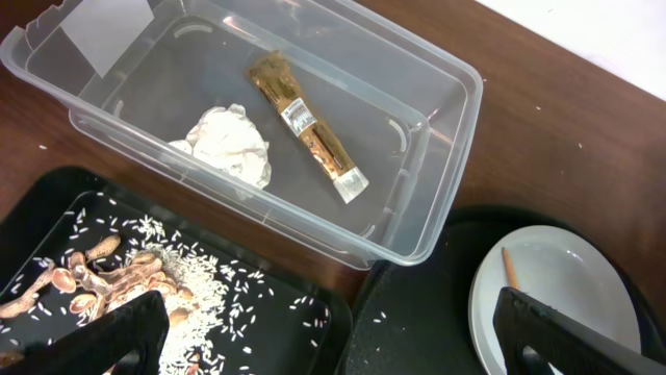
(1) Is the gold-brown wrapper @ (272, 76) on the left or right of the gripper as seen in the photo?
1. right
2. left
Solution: 2.
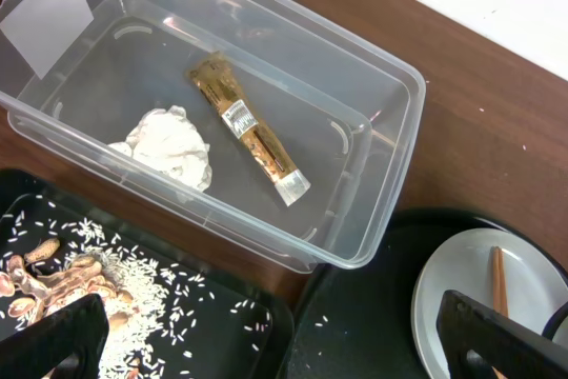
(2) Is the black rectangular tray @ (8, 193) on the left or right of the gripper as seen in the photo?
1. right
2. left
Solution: 2.
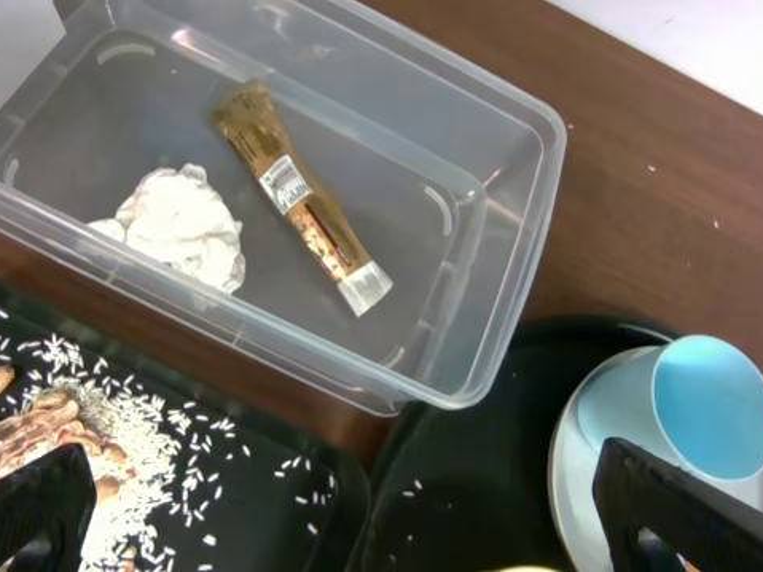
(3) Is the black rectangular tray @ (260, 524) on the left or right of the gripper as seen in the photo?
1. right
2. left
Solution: 2.
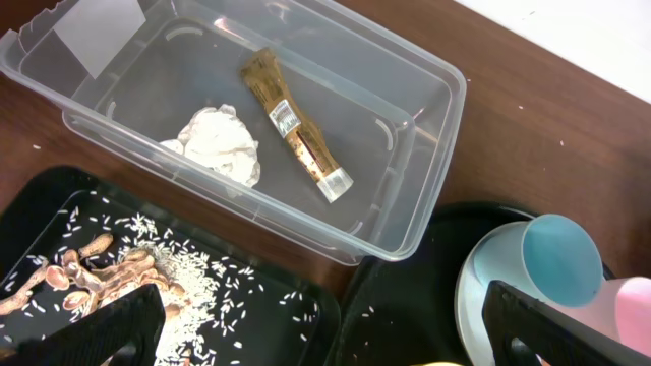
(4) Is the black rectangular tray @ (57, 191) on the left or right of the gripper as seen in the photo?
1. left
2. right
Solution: 1.
